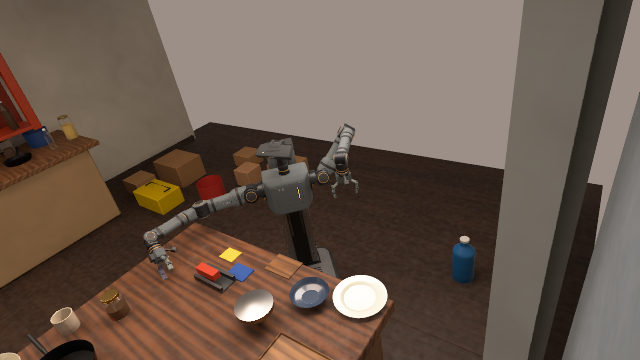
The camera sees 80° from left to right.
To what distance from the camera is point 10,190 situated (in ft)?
11.039

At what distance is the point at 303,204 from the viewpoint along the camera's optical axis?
229.4cm

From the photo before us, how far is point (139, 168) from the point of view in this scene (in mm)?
5174

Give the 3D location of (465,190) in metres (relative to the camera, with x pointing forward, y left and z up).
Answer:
(3.688, -1.406, -0.101)

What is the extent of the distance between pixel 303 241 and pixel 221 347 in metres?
1.166

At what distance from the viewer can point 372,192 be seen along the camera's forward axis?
3.898 meters

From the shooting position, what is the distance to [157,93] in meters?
5.223

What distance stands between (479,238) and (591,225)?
87.4cm

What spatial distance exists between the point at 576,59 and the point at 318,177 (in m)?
1.629

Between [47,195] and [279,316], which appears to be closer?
[279,316]

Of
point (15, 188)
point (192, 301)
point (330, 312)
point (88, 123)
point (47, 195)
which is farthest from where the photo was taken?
point (88, 123)

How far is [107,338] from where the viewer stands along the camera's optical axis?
170.3cm

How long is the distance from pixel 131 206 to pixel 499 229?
4.323 metres

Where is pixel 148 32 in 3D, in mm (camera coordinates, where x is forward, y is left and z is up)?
(4962, 2229, 1917)

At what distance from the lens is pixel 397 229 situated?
10.995 feet

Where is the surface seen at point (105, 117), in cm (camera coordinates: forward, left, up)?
(472.4, 265.5, 77.4)

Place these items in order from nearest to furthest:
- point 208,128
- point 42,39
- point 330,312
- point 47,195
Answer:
1. point 330,312
2. point 47,195
3. point 42,39
4. point 208,128

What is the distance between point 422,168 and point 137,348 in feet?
10.691

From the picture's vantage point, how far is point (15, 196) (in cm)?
340.3

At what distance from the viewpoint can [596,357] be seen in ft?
1.511

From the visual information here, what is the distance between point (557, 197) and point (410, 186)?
3.073 meters

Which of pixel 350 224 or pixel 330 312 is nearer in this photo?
pixel 330 312
